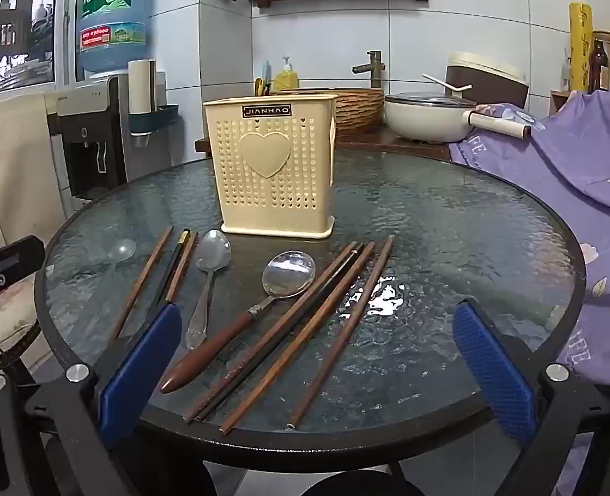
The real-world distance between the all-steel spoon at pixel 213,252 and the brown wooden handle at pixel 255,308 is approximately 9.3 cm.
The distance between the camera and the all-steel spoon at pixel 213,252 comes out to 32.7 cm.
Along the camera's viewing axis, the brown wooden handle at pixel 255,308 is 26.2 cm out.
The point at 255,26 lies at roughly 121.8 cm from the camera.
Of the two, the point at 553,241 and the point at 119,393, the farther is the point at 553,241.
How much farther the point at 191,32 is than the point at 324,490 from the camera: 62.5 cm.
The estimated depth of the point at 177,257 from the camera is 34.6 cm.
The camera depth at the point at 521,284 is 27.9 cm.
